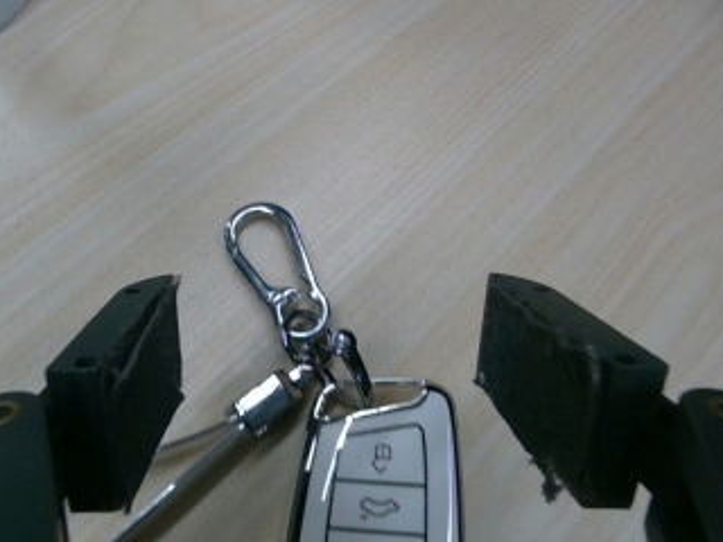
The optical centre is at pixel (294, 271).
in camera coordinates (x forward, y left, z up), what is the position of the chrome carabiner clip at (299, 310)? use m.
(0.136, -0.001, -0.011)

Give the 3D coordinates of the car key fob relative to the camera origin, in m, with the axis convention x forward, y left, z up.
(0.112, -0.019, -0.049)

